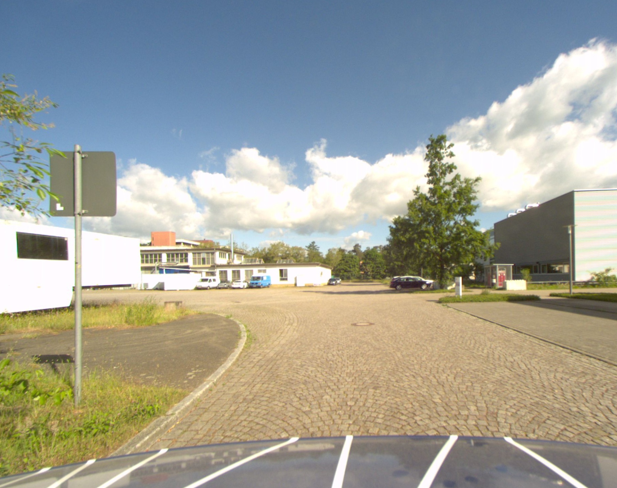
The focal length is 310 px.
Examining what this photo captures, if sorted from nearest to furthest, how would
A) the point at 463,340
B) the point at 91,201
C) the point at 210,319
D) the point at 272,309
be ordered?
the point at 91,201 → the point at 463,340 → the point at 210,319 → the point at 272,309

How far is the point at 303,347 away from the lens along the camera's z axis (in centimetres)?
734

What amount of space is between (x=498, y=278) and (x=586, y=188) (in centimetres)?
1079

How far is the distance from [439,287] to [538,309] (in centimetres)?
2008

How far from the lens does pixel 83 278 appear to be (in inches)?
594

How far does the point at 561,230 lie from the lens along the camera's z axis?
26.9 m

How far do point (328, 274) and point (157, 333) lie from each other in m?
60.9

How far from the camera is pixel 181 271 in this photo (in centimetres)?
5459

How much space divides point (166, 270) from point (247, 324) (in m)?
46.2

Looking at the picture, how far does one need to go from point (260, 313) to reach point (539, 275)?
101ft

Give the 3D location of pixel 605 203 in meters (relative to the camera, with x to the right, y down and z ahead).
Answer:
(26.13, -3.68, 24.41)

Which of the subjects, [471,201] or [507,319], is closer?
[507,319]

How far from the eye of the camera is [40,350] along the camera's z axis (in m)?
8.16

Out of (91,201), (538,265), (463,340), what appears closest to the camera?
(91,201)

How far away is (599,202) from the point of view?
24.5 meters

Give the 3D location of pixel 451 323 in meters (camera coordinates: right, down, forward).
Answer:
(4.77, 2.60, 9.41)

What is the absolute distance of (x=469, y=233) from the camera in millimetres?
22359

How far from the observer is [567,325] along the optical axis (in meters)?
7.71

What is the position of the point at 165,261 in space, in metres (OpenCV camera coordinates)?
(-26.04, 3.75, 62.01)

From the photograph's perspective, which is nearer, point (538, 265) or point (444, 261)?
point (444, 261)

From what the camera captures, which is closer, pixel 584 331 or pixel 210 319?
pixel 584 331

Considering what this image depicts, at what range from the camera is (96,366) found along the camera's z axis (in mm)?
6225

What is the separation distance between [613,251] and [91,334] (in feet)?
119
